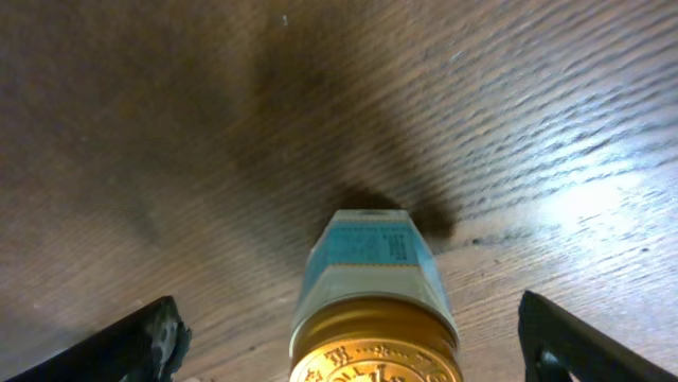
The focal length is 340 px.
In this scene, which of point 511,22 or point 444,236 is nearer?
point 511,22

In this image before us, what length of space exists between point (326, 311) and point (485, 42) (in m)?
0.08

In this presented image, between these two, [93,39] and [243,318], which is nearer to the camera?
[93,39]

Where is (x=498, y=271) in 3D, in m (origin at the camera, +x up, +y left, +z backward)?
(-0.029, -0.058, -0.123)

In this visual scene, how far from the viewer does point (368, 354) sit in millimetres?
71

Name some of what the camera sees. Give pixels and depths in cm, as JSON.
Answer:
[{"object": "gold-lidded jar", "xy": [371, 309], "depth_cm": 7.4}]

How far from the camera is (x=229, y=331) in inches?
5.70

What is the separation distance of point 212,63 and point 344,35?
0.04 meters

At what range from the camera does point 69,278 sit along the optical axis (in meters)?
0.14

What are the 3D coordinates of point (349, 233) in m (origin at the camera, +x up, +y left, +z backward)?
(-0.013, -0.004, -0.101)

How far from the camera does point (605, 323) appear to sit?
0.13 meters

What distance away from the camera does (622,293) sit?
123 mm

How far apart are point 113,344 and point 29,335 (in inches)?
5.16

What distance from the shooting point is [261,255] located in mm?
126

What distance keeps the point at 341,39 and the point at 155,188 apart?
0.08m

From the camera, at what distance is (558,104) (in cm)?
9.6

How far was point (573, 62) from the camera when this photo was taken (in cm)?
9.1

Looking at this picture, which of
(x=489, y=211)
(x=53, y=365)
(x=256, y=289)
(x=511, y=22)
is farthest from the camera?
(x=256, y=289)
